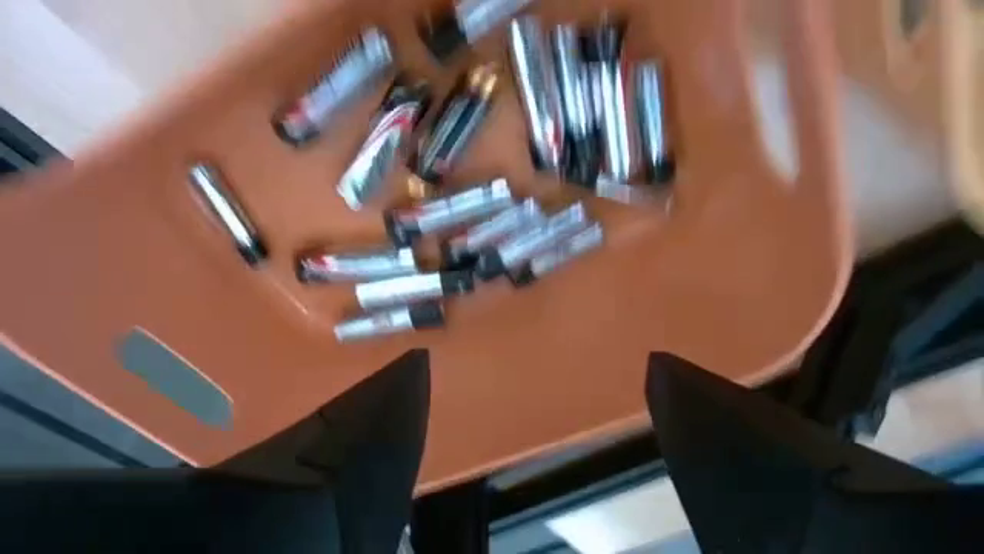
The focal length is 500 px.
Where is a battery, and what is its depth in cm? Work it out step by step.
Position in the image: (408, 317)
Endpoints: (334, 330), (443, 313)
Size in the image = sqrt((443 - 334)^2 + (330 - 313)^2) = 110 px
True size ≈ 4.9 cm
Depth = focal length * true size / size in the image = 500 * 4.9 / 110 = 22.3 cm
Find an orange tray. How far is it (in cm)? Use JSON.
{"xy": [709, 285], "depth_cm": 16.1}
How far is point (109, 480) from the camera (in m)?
0.04
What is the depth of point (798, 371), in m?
0.20
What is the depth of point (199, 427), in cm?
16.5
